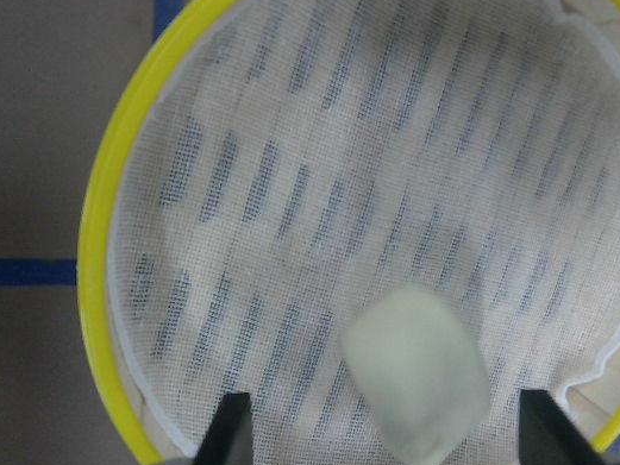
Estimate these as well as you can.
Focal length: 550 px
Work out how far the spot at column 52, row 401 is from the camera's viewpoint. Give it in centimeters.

about 21.9 cm

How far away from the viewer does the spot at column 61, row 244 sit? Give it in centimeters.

about 20.6 cm

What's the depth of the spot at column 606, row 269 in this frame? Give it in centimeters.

about 22.3 cm

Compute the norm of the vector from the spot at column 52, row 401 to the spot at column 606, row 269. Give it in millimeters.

about 227 mm

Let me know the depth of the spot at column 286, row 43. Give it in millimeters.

about 183 mm

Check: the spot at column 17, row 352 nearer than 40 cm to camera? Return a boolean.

true

